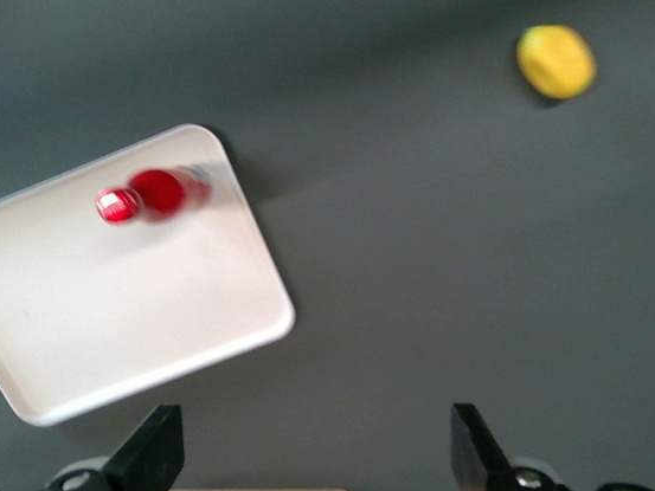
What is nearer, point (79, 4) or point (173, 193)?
point (173, 193)

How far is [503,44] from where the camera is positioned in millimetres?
490

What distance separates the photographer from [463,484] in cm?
11.5

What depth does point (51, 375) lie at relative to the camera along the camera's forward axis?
56.1cm

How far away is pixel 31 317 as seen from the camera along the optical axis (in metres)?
0.55

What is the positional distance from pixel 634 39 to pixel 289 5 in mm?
375

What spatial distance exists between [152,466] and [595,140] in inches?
21.68

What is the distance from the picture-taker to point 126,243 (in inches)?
20.88

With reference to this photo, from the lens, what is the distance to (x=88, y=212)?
524 millimetres

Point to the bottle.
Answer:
(155, 193)

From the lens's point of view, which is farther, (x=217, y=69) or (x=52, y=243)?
(x=52, y=243)

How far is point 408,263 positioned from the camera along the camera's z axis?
0.53 m

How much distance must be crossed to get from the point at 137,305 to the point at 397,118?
1.217 feet

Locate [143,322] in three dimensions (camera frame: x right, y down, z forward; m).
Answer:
(-0.219, 0.092, 0.548)

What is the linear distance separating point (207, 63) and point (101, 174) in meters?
0.17

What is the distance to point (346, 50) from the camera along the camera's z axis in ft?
1.62

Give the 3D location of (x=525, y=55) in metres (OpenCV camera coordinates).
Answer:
(0.207, -0.200, 0.473)

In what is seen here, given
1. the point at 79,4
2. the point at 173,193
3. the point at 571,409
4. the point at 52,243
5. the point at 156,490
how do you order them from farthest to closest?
1. the point at 571,409
2. the point at 52,243
3. the point at 79,4
4. the point at 173,193
5. the point at 156,490
